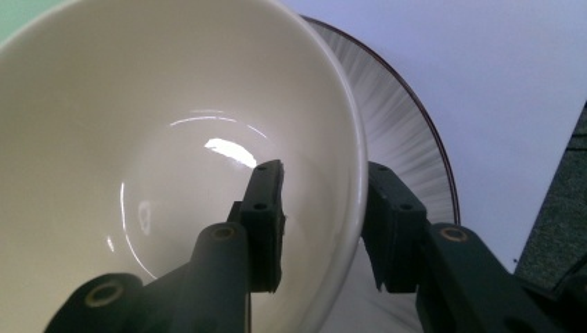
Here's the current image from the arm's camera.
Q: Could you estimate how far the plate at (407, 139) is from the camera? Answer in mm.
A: around 123 millimeters
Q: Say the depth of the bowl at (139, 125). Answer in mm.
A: around 153 millimeters
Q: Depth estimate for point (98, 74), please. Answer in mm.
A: around 128 millimeters
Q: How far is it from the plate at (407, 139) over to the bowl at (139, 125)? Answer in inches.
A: around 5.1 inches
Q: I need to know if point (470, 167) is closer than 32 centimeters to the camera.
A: yes
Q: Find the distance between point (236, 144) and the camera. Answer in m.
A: around 0.151 meters
